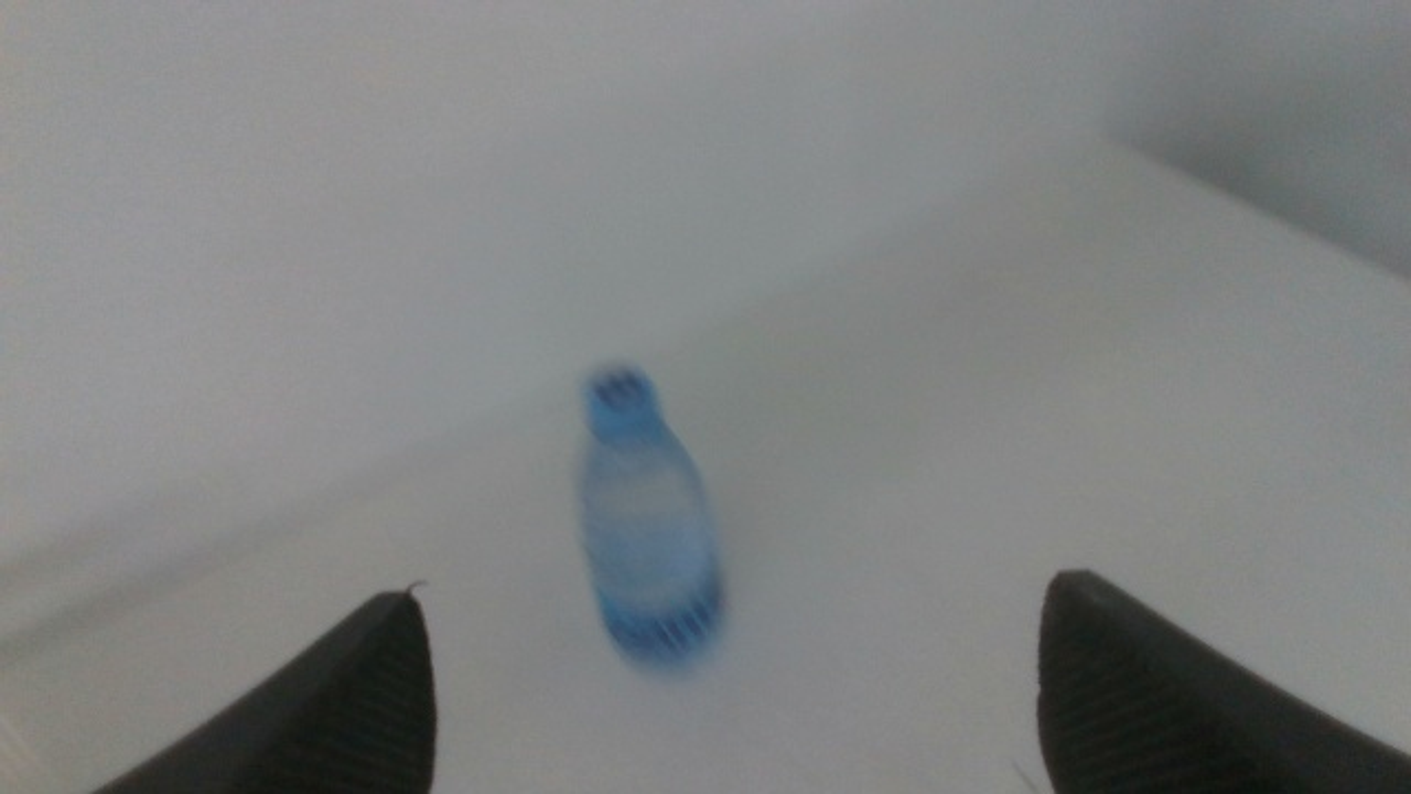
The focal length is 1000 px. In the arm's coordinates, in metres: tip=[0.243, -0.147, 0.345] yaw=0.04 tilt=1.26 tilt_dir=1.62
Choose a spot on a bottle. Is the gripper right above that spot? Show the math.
Bottle: pixel (649, 614)
Where the gripper would land: below the picture
Offset right in the picture ≈ -0.047 m
Offset up in the picture ≈ 0.216 m
Picture right, in the arm's axes = (cos(yaw), sin(yaw)) = (cos(0.04), sin(0.04)) = (0.999, 0.040)
Picture up, in the arm's axes = (-sin(yaw), cos(yaw)) = (-0.040, 0.999)
Move = offset right * picture right + offset up * picture up = -0.047 * (0.999, 0.040) + 0.216 * (-0.040, 0.999) = (-0.056, 0.214) m
Goal = tip + move = (0.243, -0.147) + (-0.056, 0.214) = (0.187, 0.067) m
Length of the move = sqrt((-0.056)^2 + 0.214^2) = 0.221 m
Lined up (within 0.02 m)? 0.221 >= 0.02, so no
